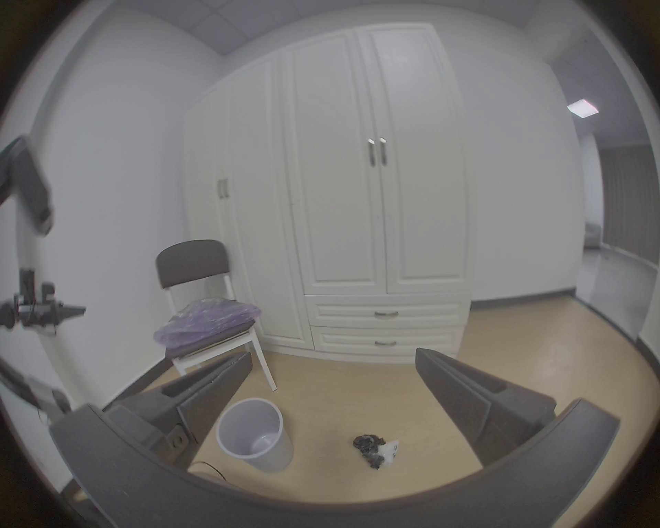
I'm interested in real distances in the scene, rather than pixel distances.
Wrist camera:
**Question:** Compute the norm of the vector from the spot at (477,293) to the spot at (373,221). A rough figure will do. Reply in plain English.
**Answer:** About 1177mm, straight-line.

**Question:** quick check: the spot at (421,281) or the spot at (436,180) closer to cam? Reply in plain English.
**Answer:** Closer: the spot at (436,180)

**Question:** Where along the depth axis is the spot at (373,221), counting from the camera? A rough figure will do. Reply in plain English.
**Answer:** 704mm or so.

**Question:** Depth order question: does the spot at (283,311) come after the spot at (477,293) going away from the camera?
**Answer:** no

**Question:** Guess how far the spot at (252,323) is from the lens. A rough figure will do. Reply in plain English.
**Answer:** Close to 689mm.

